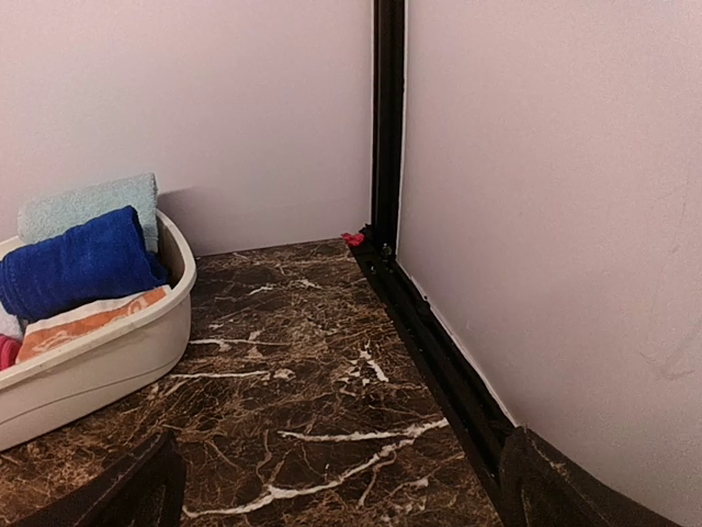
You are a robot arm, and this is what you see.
How far to the left or right of where the gripper is pointing is the towel at (99, 260)?
(A) 189 mm right
(B) 189 mm left

B

depth of the towel at (99, 260)
(A) 154 mm
(B) 671 mm
(C) 251 mm
(D) 410 mm

C

